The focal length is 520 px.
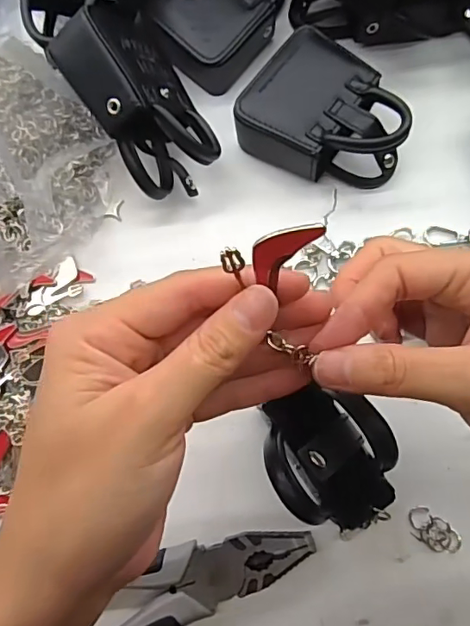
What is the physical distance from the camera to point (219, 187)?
339 mm

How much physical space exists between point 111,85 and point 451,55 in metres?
0.23

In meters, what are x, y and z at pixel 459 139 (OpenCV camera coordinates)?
(0.143, -0.111, 0.332)

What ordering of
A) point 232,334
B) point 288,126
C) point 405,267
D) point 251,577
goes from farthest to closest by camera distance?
point 288,126
point 251,577
point 405,267
point 232,334

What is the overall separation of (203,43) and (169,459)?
0.27 meters

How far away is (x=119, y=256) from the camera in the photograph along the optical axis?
33.4 cm

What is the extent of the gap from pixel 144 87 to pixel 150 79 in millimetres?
15

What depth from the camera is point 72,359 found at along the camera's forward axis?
16.6cm

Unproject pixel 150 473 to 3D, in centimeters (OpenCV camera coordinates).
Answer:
(-2.5, 4.8, 15.6)

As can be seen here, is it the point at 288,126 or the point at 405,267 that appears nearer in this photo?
the point at 405,267

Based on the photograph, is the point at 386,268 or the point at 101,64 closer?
the point at 386,268

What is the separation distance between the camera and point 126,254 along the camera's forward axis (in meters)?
0.33

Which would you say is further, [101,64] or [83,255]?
[83,255]

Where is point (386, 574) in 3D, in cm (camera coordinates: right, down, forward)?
(8.1, 13.9, 27.7)

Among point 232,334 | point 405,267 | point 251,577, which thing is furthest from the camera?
point 251,577

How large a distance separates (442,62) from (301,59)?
104mm

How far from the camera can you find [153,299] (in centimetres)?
17.4

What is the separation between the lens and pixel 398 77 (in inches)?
13.57

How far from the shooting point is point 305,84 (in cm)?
31.0

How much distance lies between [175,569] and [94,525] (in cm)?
14.3

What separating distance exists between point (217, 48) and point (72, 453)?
0.882 feet

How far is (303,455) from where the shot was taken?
203mm

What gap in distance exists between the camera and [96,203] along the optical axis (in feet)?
1.09
